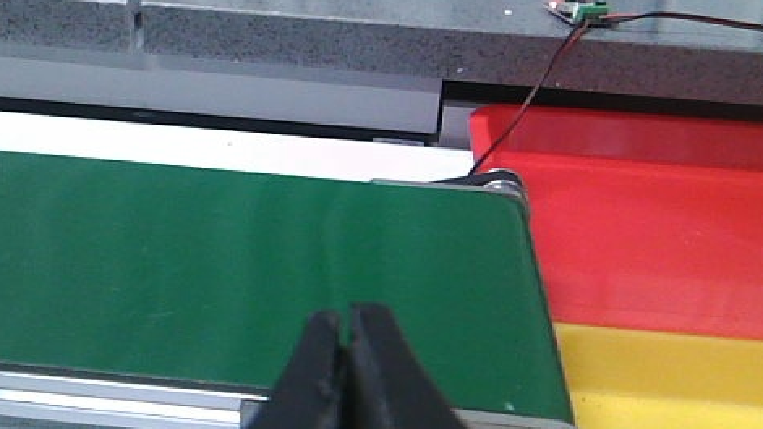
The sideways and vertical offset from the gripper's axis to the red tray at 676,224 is 20.8 cm to the right and 15.1 cm down.
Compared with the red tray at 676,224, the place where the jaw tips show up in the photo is lower.
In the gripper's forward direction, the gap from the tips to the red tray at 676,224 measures 36.8 cm.
